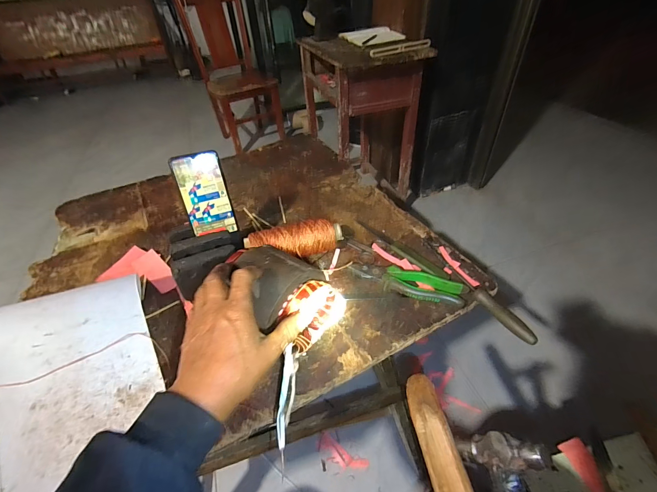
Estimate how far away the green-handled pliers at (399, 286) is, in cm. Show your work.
Edge pixels: (348, 268), (460, 296)
Real size across the view ≈ 19.4 cm
Size in pixels = √((460 - 348)² + (296 - 268)²) = 115 px
Focal length ≈ 320 px
Distance from the camera = focal length × real size / size in pixels = 320 × 19.4 / 115 = 54.0 cm
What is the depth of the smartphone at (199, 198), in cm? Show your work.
Edge pixels: (191, 153), (214, 232)
Real size across the view ≈ 14.2 cm
Size in pixels = √((214 - 191)² + (232 - 153)²) = 82 px
Distance from the camera = focal length × real size / size in pixels = 320 × 14.2 / 82 = 55.4 cm
